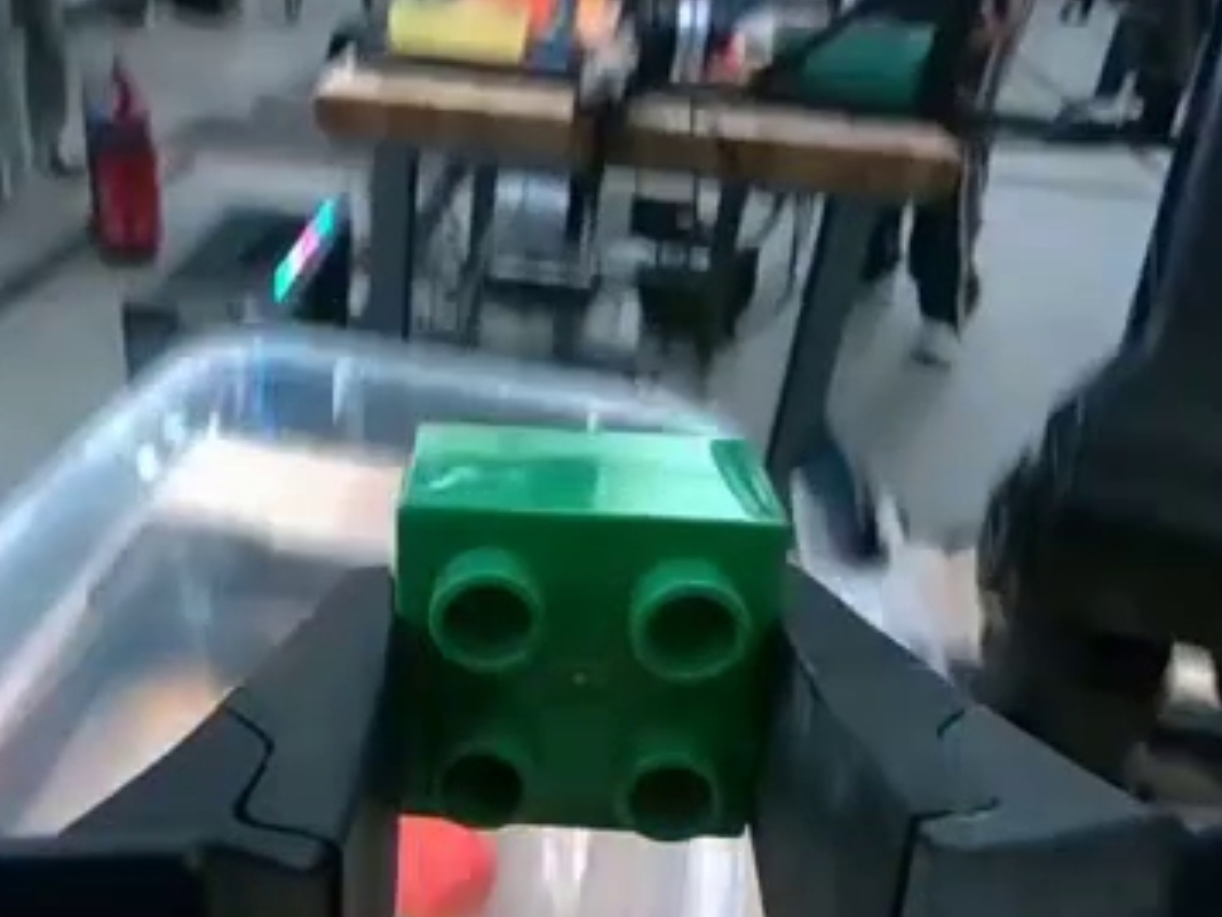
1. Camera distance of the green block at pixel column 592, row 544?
about 90mm
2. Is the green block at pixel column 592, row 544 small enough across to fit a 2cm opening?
no
